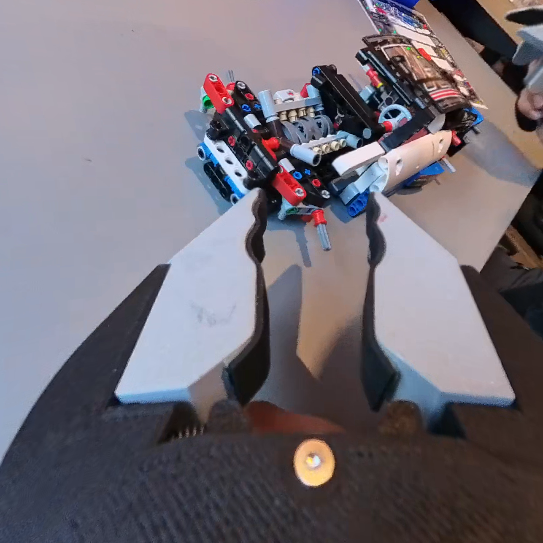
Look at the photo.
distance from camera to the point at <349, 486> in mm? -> 51 mm
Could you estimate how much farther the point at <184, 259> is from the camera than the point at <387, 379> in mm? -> 27 mm
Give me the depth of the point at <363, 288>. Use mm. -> 198 mm
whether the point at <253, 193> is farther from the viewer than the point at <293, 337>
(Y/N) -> N
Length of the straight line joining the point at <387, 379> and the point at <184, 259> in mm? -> 61 mm
